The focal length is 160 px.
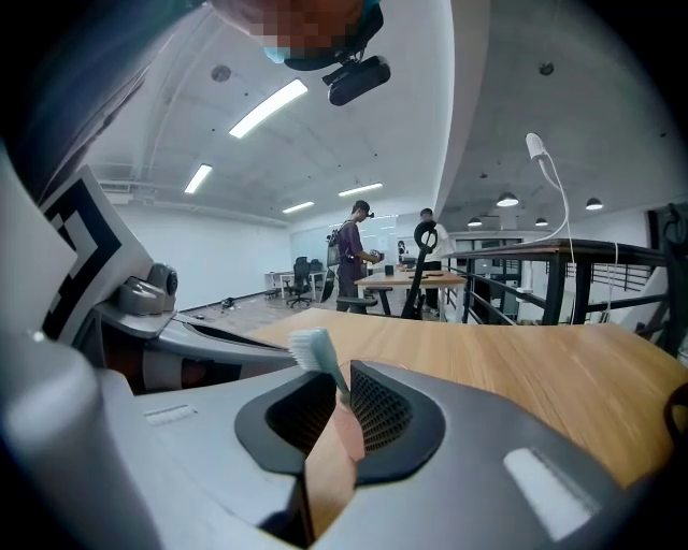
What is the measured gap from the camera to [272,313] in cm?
337.2

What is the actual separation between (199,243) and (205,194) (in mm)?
1453

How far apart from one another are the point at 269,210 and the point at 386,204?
403.9 centimetres

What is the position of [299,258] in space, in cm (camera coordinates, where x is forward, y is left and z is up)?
(372.5, 106.7, 49.7)

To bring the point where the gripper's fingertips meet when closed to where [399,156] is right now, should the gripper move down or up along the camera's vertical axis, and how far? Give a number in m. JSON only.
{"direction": "up", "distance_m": 3.094}

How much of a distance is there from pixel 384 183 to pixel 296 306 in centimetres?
441.1

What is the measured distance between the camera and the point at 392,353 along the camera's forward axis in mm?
328

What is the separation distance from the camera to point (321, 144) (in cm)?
291.9

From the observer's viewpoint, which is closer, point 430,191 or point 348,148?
point 348,148

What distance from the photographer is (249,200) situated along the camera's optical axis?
4693 mm

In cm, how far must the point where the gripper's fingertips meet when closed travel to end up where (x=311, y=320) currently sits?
49.0

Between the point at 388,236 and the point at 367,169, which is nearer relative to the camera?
the point at 367,169

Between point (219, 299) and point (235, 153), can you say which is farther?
point (219, 299)

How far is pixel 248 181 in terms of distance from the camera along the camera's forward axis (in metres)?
3.897

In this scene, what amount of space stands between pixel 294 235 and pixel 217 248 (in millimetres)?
2761

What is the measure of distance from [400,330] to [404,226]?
4.777 metres

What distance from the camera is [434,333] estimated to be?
391mm

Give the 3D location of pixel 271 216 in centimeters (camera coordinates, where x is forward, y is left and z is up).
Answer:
(534.4, 263.7, 227.1)

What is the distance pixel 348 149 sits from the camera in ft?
10.379

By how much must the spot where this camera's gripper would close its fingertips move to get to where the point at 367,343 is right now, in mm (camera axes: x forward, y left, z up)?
(280, -63, -106)

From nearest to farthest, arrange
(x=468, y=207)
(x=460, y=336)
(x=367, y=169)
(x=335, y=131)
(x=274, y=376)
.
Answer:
(x=274, y=376) < (x=460, y=336) < (x=335, y=131) < (x=367, y=169) < (x=468, y=207)

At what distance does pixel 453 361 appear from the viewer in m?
0.267

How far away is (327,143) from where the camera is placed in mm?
2909

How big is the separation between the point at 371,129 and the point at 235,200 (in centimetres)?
442.3

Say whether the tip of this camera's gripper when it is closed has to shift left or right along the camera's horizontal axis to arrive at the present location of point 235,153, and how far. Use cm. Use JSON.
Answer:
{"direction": "left", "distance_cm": 238.8}

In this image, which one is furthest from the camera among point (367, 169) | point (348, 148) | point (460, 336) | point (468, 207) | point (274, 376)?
point (468, 207)

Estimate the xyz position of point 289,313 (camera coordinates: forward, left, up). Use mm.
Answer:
(3338, 1176, -722)
